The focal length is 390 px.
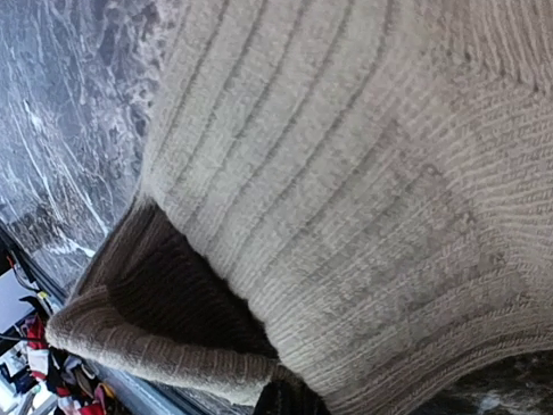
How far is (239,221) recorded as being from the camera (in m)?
0.072

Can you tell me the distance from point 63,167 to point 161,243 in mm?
87

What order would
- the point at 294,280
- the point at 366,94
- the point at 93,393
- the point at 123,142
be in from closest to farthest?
the point at 366,94 < the point at 294,280 < the point at 123,142 < the point at 93,393

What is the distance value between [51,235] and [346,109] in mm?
243

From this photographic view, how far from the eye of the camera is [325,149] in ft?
0.174

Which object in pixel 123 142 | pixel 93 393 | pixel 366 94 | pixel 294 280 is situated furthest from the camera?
pixel 93 393

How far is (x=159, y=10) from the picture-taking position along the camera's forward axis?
64mm

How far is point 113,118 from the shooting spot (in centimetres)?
9.5

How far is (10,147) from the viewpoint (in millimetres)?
201

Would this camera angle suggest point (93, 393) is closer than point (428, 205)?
No

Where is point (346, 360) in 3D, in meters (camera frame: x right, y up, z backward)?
(0.013, -0.028, -0.066)

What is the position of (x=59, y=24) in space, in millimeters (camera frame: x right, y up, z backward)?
(-62, 52, -91)

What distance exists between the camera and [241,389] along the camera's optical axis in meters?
0.084

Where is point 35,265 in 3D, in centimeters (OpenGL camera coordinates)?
(-28.5, -6.7, -39.8)

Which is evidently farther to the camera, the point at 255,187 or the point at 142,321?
the point at 142,321

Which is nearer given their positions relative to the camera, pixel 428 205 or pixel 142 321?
pixel 428 205

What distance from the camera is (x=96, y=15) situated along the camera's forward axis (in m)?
0.078

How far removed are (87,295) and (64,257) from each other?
0.611 ft

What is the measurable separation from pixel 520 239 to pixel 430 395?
0.122 ft

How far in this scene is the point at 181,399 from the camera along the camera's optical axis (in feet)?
0.764

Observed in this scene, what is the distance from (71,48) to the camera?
93 mm

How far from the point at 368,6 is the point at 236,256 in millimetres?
53
